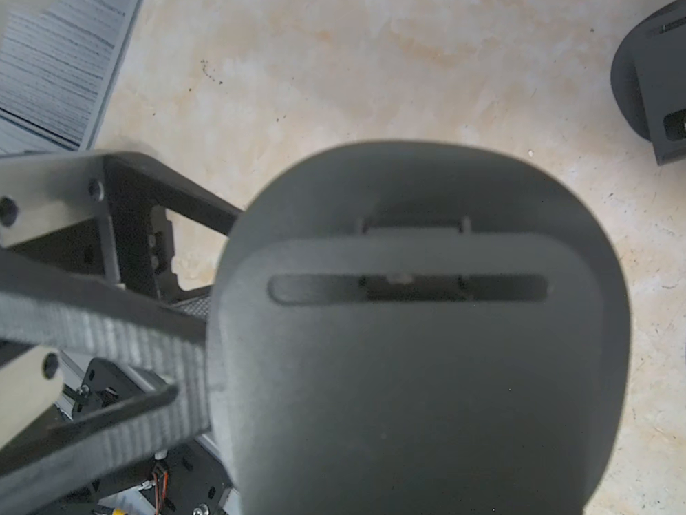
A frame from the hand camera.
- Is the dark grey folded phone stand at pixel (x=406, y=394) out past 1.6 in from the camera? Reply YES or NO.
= YES.
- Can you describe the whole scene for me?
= A dark grey rounded object with a long slot fills much of the view, above a beige, marble-like surface with small dark specks. Dark, open-framed mechanical parts with some wiring are on the left, and a grey panel with fine lines is in the upper left corner. Part of another dark grey object with a rounded base shows at the upper right.
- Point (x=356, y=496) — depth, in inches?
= 2.8
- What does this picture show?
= It shows a close-up of a dark grey rounded object with a slot in it, beside black mechanical framework and over a beige speckled surface.
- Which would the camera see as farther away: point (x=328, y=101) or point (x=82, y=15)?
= point (x=82, y=15)
